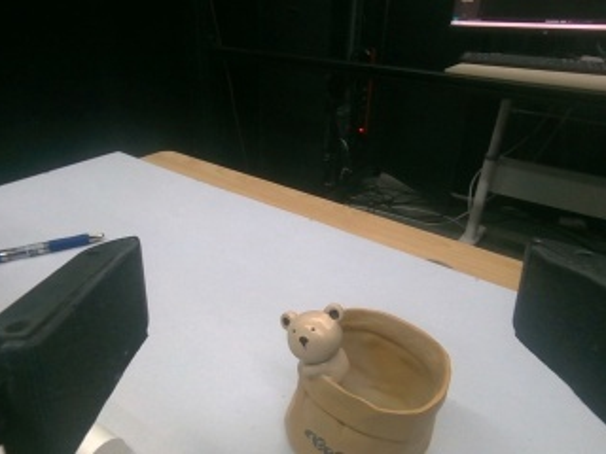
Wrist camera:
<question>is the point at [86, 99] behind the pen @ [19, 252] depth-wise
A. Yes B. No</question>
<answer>A.</answer>
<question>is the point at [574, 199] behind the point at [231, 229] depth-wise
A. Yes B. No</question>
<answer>A.</answer>
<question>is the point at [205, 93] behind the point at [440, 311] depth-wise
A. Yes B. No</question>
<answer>A.</answer>
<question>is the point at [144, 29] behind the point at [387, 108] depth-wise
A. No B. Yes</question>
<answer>A.</answer>
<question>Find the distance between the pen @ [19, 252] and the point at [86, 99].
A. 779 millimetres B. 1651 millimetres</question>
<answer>A.</answer>
